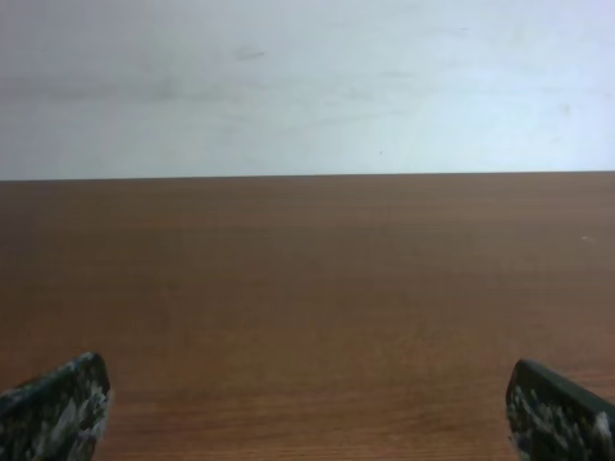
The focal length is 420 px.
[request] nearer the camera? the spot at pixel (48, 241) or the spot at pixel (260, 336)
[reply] The spot at pixel (260, 336).
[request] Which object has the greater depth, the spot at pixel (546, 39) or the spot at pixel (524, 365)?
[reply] The spot at pixel (546, 39).
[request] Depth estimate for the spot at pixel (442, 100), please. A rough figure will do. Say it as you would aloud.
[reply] Fifty-eight centimetres.
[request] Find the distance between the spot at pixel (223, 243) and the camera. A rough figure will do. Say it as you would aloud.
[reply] Forty-six centimetres.
